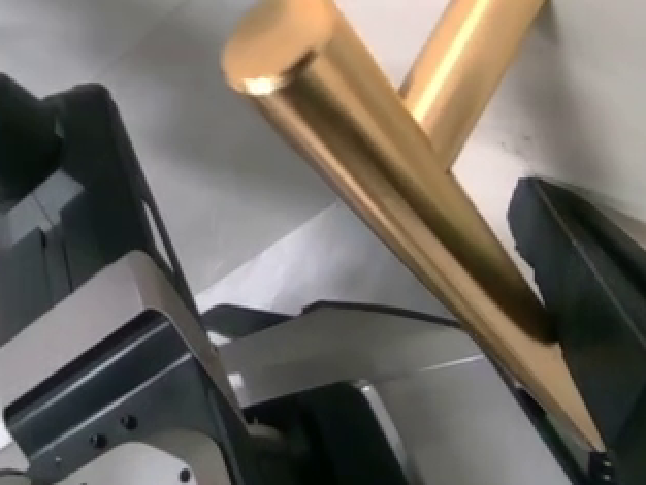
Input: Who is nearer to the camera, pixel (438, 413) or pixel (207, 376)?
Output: Pixel (207, 376).
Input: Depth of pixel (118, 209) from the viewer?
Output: 44 cm.
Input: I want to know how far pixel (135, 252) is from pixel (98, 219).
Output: 5 cm.
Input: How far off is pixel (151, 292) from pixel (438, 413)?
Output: 26 cm.
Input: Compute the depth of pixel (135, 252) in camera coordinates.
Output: 42 cm.
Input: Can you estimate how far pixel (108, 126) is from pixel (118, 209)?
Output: 7 cm.
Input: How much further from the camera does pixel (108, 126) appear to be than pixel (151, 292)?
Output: 8 cm.
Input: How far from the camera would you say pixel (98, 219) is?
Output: 44 cm.
